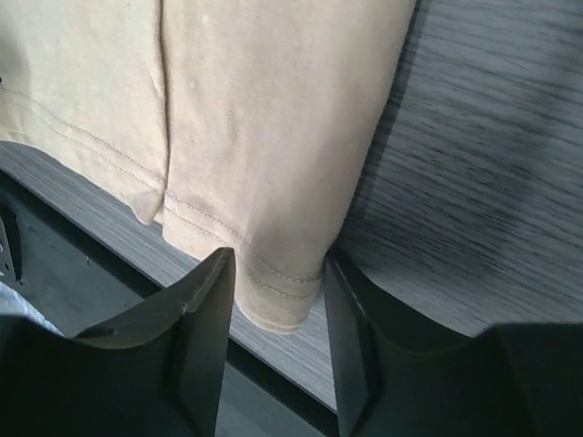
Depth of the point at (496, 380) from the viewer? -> The camera is 1.4 inches from the point at (496, 380).
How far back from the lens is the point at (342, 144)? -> Looks like 4.9 inches.
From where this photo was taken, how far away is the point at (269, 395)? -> The depth is 8.1 inches.
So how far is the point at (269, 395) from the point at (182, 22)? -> approx 6.6 inches
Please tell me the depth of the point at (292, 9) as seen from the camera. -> Estimated at 4.8 inches.
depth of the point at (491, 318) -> Around 5.0 inches.
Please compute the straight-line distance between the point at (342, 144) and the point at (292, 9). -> I'd say 1.7 inches.
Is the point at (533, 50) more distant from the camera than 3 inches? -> yes
